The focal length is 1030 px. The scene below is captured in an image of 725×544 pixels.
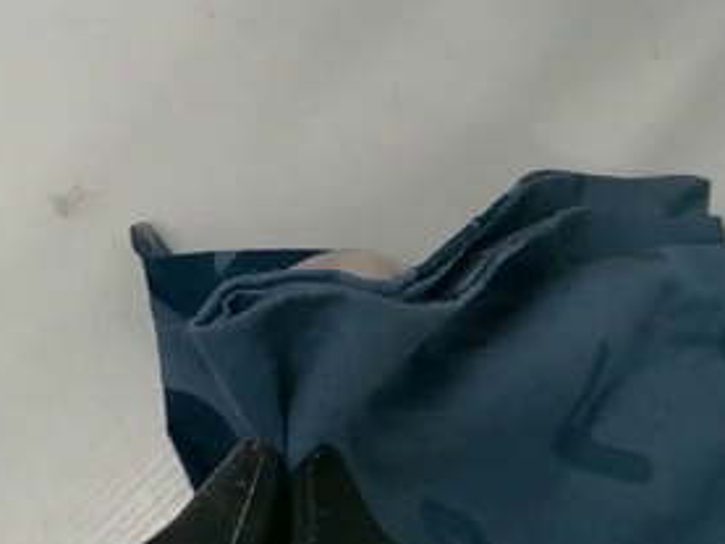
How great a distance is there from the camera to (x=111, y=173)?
0.455 meters

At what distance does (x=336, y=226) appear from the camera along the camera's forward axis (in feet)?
1.478

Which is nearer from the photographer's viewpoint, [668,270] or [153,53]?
[668,270]

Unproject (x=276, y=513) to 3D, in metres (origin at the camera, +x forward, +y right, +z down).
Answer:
(0.115, -0.010, 0.028)

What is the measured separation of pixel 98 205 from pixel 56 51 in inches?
3.02

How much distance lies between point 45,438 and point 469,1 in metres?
0.271

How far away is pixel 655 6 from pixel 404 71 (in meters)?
0.119

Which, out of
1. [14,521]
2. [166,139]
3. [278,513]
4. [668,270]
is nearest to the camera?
[278,513]

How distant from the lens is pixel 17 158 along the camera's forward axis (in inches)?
17.98

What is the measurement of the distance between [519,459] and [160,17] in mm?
262

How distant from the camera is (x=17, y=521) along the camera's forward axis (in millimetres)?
418

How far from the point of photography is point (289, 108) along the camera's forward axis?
46.4 centimetres

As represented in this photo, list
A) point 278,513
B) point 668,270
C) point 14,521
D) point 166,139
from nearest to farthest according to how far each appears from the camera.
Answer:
point 278,513
point 668,270
point 14,521
point 166,139

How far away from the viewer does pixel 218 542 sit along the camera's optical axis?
100 millimetres

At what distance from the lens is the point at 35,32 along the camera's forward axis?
1.546 ft

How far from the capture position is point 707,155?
1.516 ft

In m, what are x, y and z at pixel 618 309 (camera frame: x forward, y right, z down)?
(0.367, 0.091, 0.014)

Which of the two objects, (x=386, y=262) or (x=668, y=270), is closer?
(x=668, y=270)

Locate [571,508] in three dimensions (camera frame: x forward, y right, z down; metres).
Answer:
(0.355, 0.073, 0.083)

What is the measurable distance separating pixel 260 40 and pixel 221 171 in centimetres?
6.4

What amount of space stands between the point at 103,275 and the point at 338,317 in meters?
0.327

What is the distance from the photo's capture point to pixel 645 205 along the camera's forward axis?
1.425ft
